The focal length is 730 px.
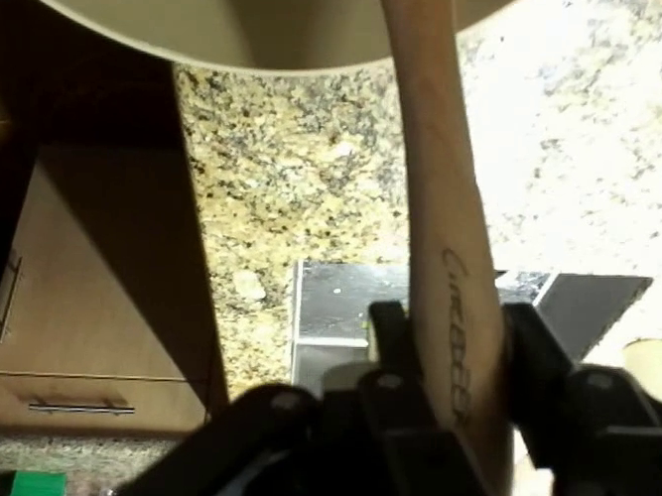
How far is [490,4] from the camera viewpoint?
0.272 m

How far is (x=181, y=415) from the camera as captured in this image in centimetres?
144.6

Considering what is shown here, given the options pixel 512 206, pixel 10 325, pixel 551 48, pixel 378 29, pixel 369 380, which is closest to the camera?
pixel 369 380

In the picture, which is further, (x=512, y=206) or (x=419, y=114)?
(x=512, y=206)

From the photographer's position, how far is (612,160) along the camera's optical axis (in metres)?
0.608

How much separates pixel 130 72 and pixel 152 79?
5.0 centimetres

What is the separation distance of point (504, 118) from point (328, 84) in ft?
0.462

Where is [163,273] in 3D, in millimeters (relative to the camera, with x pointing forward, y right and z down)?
(1609, -372, 57)

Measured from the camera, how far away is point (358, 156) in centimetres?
61.1

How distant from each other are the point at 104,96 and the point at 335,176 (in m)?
1.286

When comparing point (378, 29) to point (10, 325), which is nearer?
point (378, 29)

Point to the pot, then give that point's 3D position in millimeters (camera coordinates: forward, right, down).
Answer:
[144,4], at (295, -74, -97)

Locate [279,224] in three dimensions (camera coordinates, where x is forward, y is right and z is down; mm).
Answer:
(702, -50, -22)

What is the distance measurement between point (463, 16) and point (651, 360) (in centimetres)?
73.8

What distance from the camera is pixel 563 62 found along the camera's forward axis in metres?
0.520

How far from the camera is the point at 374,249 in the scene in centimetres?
73.3

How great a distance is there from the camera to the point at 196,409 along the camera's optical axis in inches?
57.30

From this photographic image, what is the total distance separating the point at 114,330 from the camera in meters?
1.525
